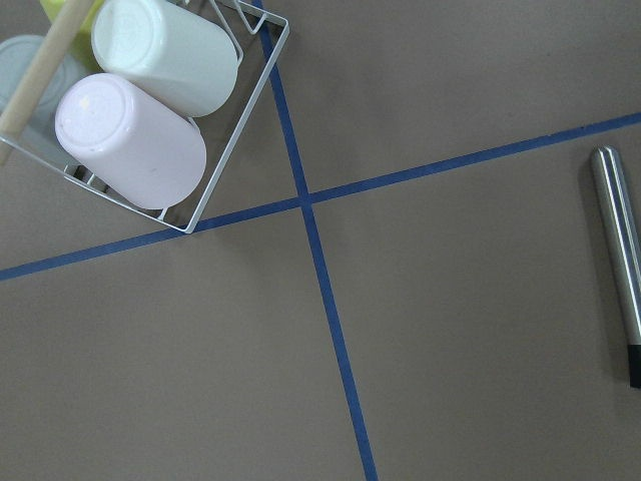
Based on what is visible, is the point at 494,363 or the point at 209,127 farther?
the point at 209,127

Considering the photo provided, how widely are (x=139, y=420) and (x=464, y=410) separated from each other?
0.930 feet

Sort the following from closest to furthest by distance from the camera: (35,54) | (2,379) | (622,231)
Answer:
(35,54) < (622,231) < (2,379)

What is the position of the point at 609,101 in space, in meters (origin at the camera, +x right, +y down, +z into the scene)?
(0.267, -0.131, 0.430)

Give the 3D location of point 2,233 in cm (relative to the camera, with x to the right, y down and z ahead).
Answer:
(-30.5, -0.9, 44.4)

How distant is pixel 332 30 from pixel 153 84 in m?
0.218

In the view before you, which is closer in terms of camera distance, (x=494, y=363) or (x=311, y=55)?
(x=494, y=363)

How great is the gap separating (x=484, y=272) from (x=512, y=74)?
19.0 cm

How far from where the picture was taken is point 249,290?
16.67 inches

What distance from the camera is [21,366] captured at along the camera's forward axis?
1.392 feet

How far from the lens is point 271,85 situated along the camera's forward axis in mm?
450

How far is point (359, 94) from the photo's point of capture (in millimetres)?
444

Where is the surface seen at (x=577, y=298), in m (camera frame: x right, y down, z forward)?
(0.224, 0.048, 0.407)

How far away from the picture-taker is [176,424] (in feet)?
1.344

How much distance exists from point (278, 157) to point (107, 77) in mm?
181

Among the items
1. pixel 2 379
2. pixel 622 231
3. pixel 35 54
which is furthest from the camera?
pixel 2 379

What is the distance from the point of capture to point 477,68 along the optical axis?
0.442 m

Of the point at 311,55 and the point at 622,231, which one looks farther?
the point at 311,55

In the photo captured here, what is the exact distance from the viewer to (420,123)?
17.20 inches

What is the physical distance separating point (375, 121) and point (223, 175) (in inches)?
5.97

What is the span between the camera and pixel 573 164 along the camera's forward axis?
1.390 feet

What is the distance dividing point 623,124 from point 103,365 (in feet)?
1.715

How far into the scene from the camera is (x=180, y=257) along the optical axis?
43.1 centimetres
